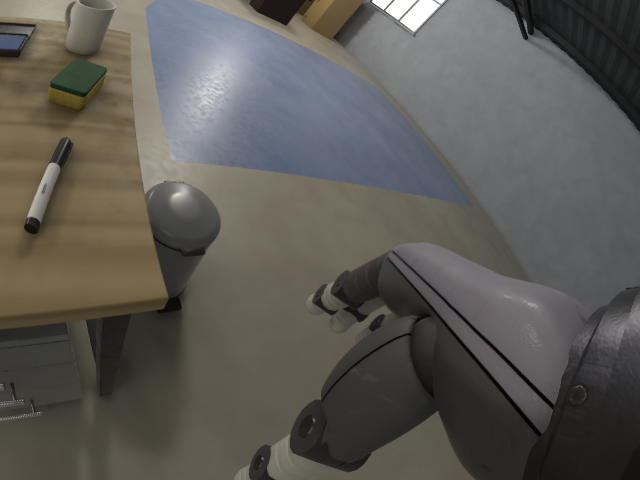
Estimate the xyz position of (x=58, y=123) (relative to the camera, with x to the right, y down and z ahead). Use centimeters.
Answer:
(-34.7, -15.4, 29.5)

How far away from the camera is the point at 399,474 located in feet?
3.69

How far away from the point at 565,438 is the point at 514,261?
6.32 meters

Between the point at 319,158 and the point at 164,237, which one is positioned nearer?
the point at 164,237

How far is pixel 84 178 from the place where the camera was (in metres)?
0.29

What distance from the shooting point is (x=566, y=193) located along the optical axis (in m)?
4.71

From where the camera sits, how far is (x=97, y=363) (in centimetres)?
50.7

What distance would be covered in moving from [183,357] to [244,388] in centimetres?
24.2

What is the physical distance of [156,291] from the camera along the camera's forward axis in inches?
11.09

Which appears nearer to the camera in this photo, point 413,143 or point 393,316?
point 393,316

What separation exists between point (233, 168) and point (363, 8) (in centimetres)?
894.2

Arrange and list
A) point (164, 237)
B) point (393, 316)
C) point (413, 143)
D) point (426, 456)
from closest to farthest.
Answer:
point (393, 316) → point (164, 237) → point (426, 456) → point (413, 143)

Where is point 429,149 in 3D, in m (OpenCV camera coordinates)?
(2.140, -1.769, 5.727)

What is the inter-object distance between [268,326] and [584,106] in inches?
268.79

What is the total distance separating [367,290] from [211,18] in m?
4.38

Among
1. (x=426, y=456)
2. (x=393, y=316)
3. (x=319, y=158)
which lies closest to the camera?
(x=393, y=316)

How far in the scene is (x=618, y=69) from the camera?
2.99 m

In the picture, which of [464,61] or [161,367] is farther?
[464,61]

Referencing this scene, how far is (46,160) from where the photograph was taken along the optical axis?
262mm

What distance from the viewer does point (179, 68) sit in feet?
6.52

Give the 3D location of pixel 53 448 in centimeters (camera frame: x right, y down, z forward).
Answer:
(-72.6, 56.8, 49.9)

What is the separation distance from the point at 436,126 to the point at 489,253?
3684mm

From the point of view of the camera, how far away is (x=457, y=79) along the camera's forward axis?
6.05 m
